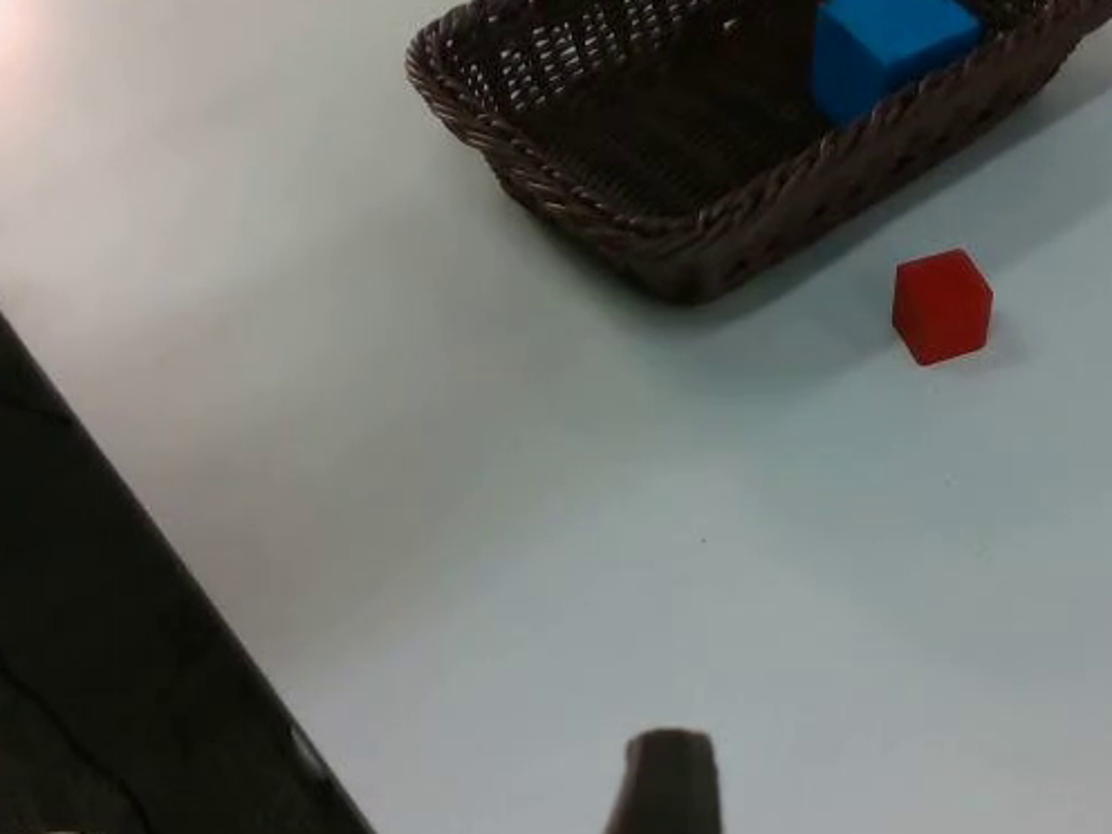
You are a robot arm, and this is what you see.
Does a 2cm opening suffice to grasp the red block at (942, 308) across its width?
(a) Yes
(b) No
(b) No
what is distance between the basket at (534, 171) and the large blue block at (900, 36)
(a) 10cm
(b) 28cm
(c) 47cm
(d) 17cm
(d) 17cm
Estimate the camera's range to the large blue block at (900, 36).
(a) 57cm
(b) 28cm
(a) 57cm
